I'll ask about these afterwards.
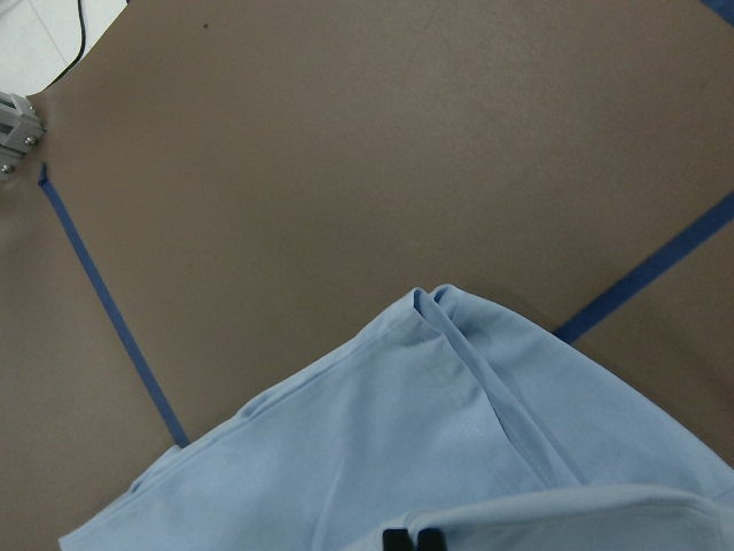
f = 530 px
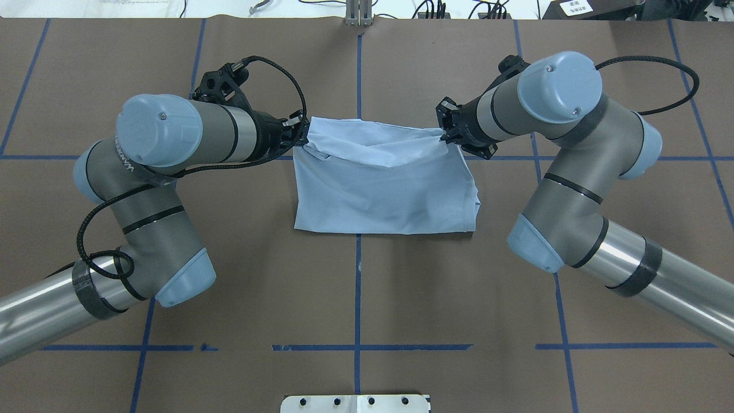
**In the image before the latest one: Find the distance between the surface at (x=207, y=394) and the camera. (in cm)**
35.0

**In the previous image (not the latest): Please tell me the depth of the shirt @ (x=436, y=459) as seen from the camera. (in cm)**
28.6

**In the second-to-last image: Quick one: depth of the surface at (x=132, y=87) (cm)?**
41.0

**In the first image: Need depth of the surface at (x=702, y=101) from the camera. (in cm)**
25.9

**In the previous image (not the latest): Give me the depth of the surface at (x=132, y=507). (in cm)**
36.2

